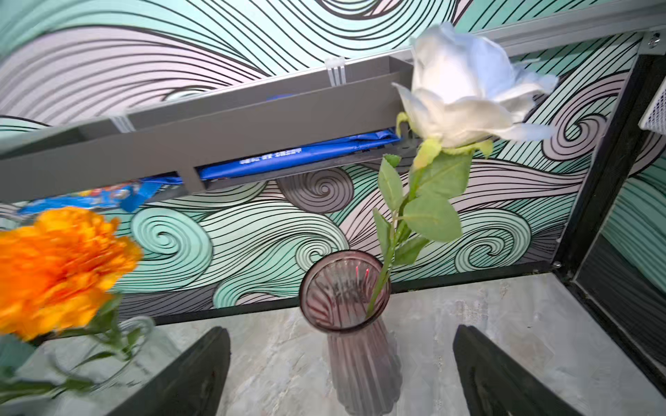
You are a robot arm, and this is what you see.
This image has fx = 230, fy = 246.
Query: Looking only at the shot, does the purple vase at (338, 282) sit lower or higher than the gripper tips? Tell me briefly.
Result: The purple vase at (338, 282) is higher in the shot.
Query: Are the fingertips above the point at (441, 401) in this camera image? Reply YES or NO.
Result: YES.
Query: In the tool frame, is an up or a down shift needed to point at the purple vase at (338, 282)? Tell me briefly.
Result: The gripper should go down.
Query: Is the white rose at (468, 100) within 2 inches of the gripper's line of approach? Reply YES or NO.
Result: NO
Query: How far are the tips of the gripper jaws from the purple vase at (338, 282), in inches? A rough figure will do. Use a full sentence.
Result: From the end effector fingertips to the purple vase at (338, 282) it is 8 inches.
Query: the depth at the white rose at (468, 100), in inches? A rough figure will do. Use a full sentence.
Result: Relative to the camera, the white rose at (468, 100) sits at a depth of 5 inches.
